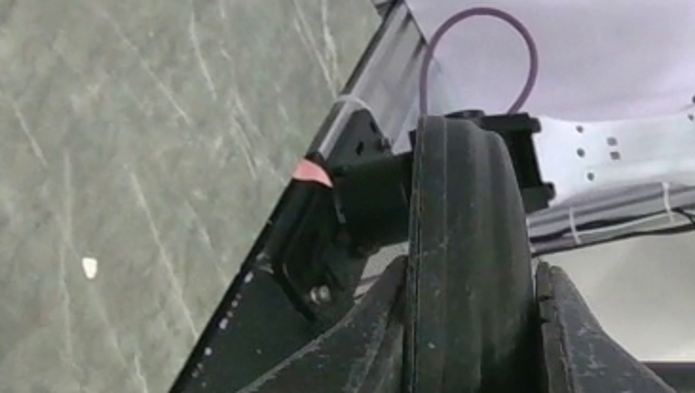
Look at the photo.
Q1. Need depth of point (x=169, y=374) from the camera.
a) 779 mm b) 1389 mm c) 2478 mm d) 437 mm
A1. d

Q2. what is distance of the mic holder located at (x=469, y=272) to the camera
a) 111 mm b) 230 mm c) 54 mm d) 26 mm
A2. a

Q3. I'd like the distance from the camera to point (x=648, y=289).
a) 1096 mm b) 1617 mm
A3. a

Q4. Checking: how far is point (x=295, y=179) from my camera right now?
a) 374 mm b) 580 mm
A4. b

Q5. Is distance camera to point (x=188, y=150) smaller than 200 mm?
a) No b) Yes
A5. a

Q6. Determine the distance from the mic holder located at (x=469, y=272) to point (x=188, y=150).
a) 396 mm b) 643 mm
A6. a

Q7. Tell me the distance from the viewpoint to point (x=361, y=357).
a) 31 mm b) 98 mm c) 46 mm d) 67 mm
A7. b

